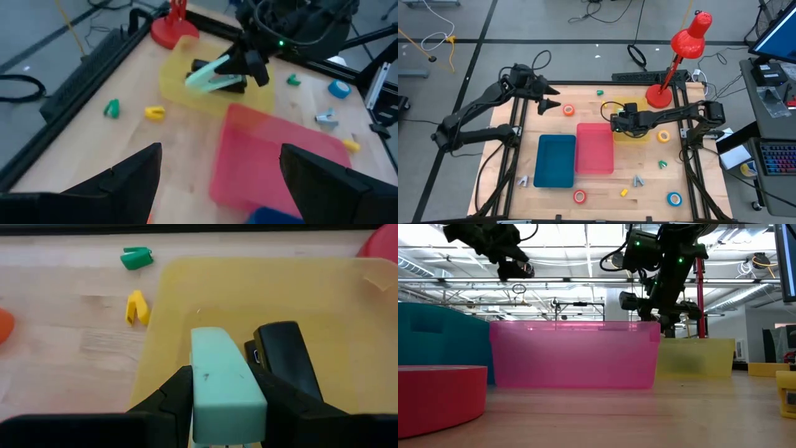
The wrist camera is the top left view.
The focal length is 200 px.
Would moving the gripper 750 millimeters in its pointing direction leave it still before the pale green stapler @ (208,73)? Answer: Nope.
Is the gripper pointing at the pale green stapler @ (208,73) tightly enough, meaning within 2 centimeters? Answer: Yep.
